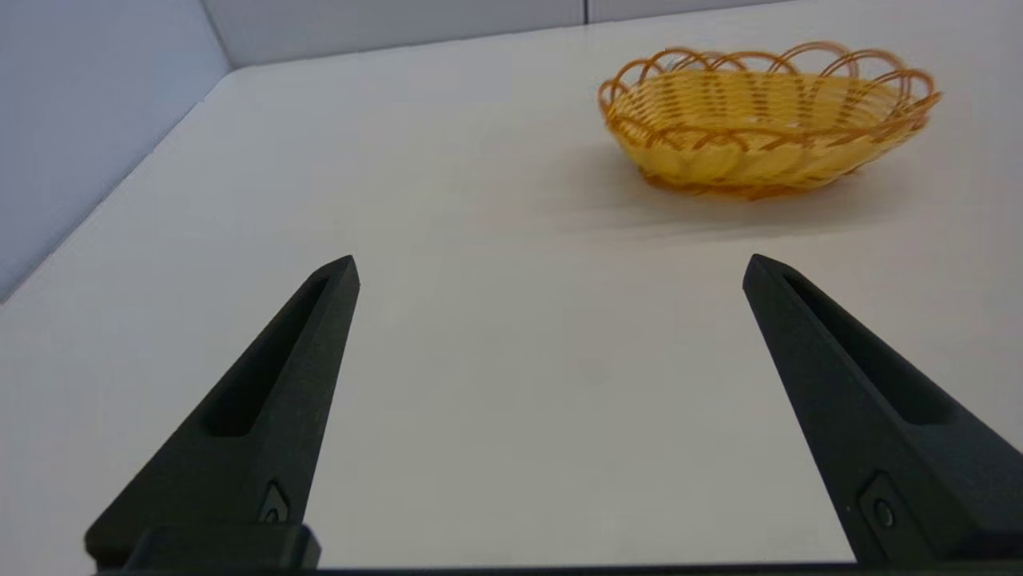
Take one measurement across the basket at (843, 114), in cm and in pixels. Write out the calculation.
Physical size: about 16.7 cm
Opposite edges: (608, 128), (927, 114)
Apparent size = sqrt((927 - 608)^2 + (128 - 114)^2) = 319 px
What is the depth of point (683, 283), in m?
0.26
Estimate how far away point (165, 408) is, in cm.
24.2
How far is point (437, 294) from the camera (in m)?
0.28
